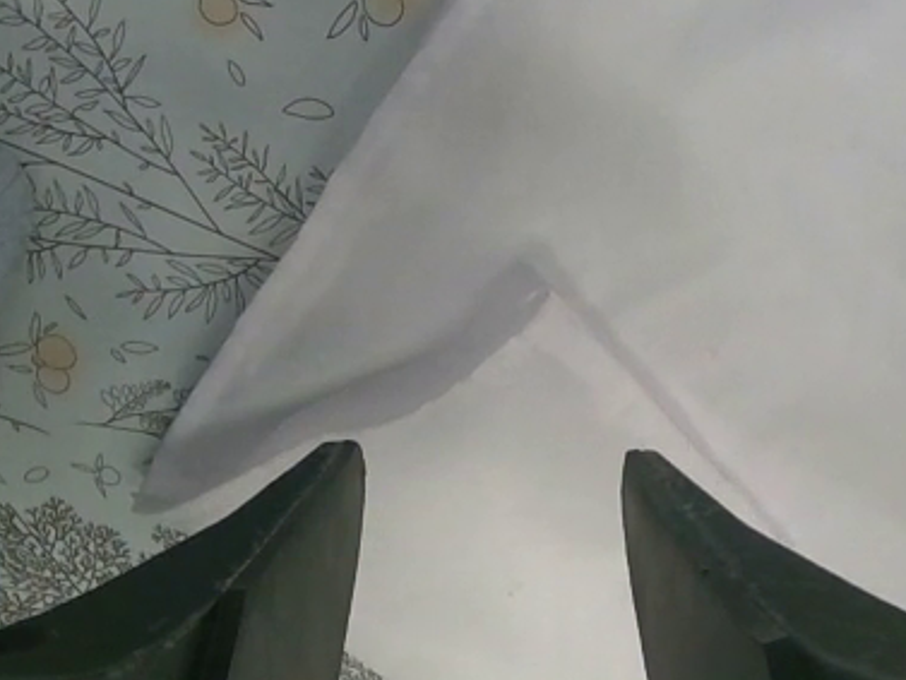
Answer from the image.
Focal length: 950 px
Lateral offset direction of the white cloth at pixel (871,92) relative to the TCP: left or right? Right
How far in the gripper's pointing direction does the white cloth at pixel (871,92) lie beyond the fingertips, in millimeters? Roughly 101 millimetres
